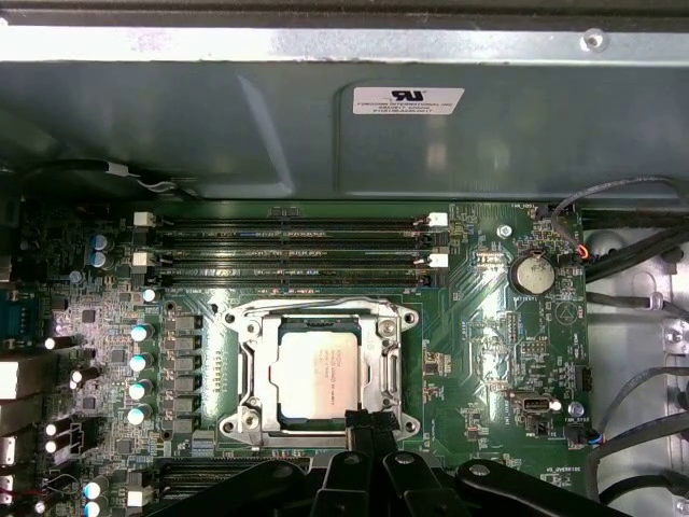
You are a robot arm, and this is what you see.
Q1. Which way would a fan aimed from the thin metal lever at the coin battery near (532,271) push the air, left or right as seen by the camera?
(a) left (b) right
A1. b

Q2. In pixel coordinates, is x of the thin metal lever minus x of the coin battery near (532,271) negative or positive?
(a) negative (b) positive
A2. a

